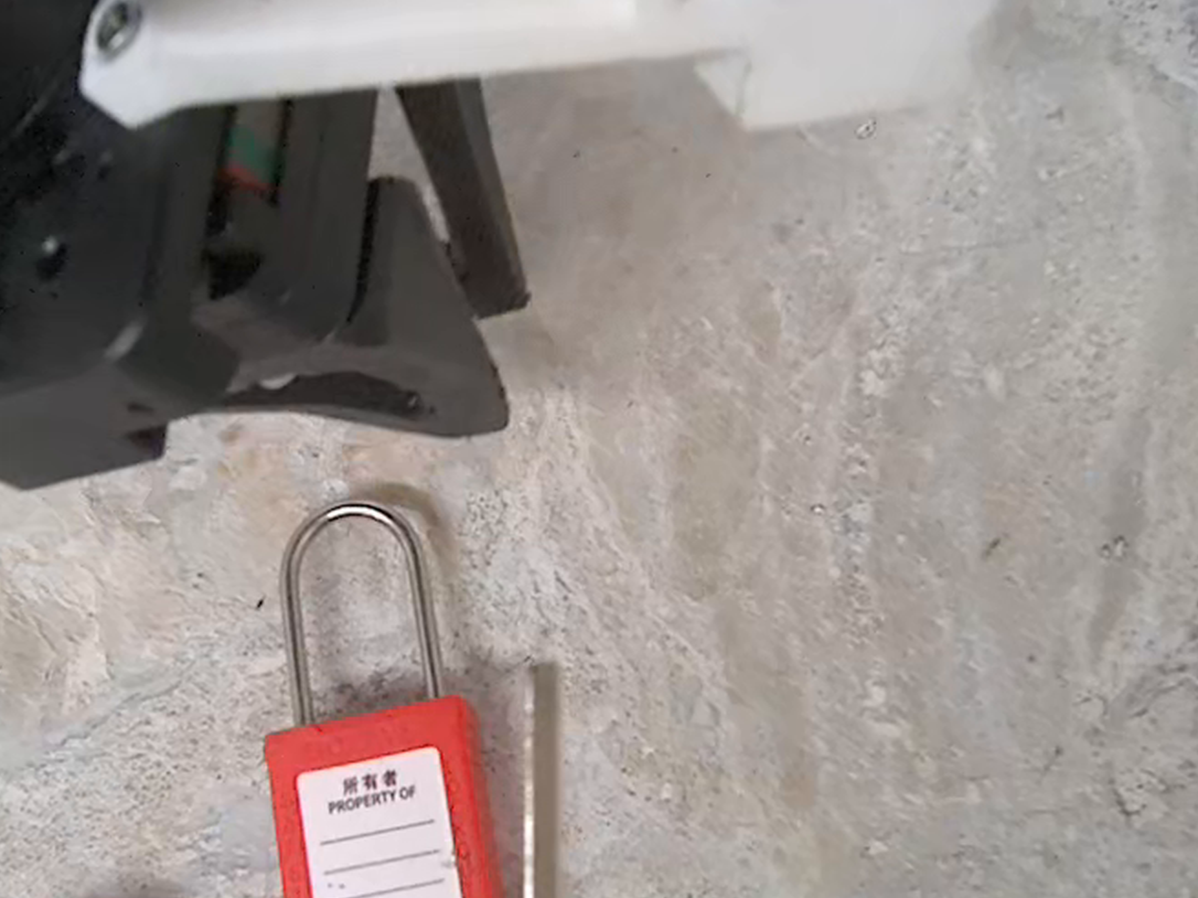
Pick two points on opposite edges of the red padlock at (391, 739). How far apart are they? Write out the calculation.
Physical size ≈ 4.0 cm
Opposite edges: (265, 757), (475, 728)
Apparent size = √((475 - 265)² + (757 - 728)²) = 212 px
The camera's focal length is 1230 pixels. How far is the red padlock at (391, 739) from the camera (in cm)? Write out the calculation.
Depth = focal length · physical size / apparent size = 1230 · 4.0 / 212 = 23.2 cm
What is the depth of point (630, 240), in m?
0.264
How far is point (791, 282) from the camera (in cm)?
25.8
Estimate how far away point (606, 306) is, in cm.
26.2
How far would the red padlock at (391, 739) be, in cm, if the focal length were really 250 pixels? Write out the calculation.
Depth = focal length · physical size / apparent size = 250 · 4.0 / 212 = 4.7 cm
